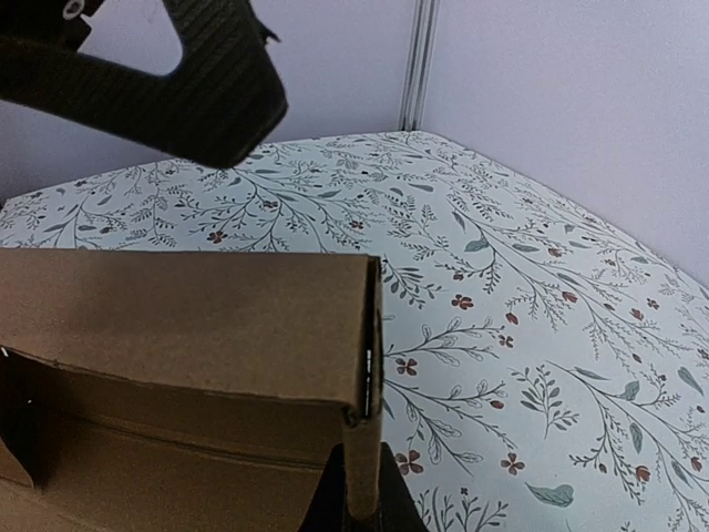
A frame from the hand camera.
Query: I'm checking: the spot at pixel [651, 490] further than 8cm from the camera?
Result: yes
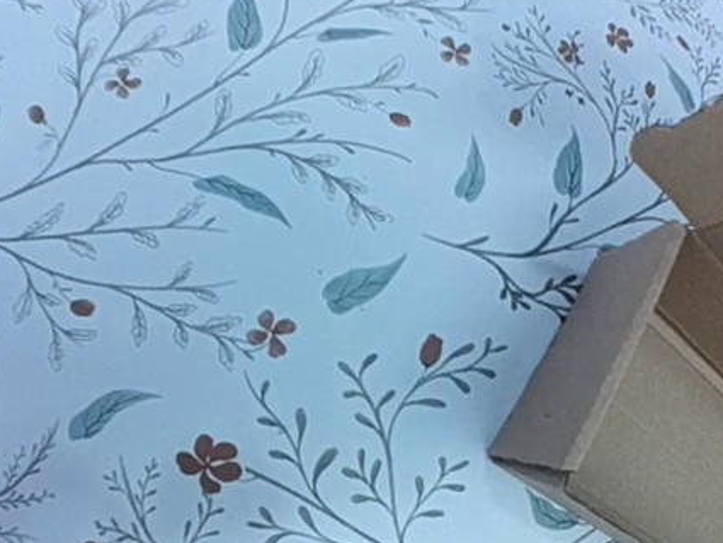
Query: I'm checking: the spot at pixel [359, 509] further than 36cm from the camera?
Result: no
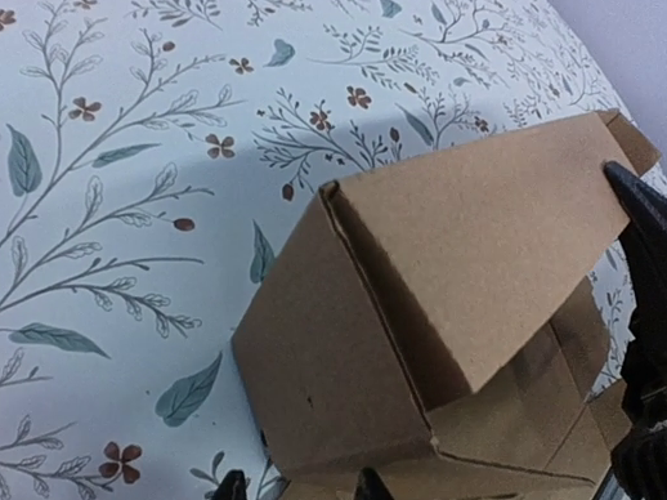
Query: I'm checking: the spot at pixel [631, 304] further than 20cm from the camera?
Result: yes
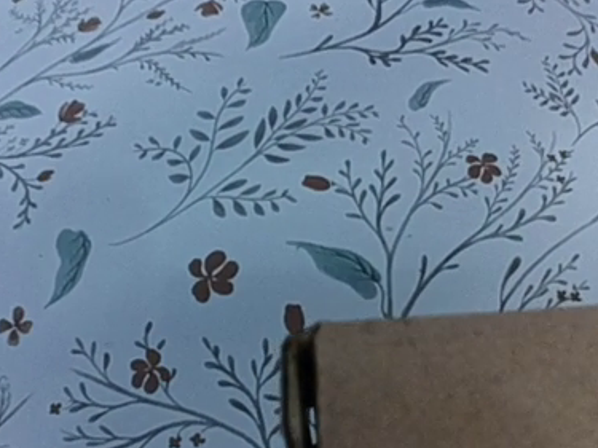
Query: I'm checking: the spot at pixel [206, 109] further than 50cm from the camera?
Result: no
